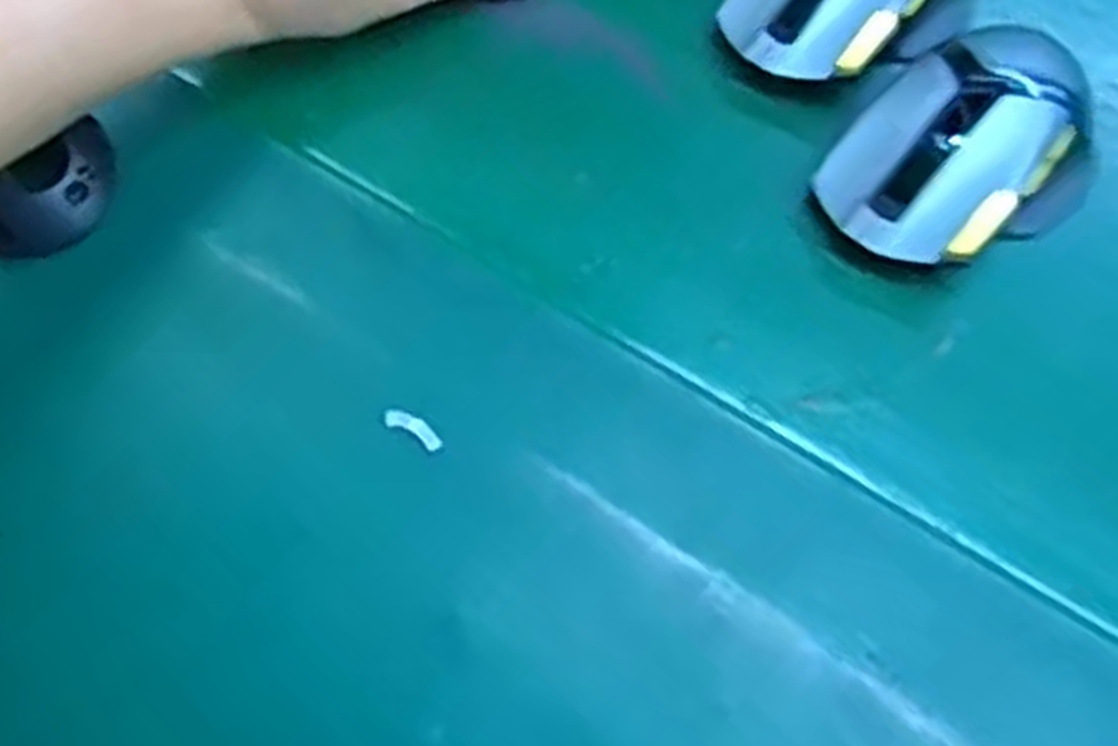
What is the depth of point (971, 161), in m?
0.402
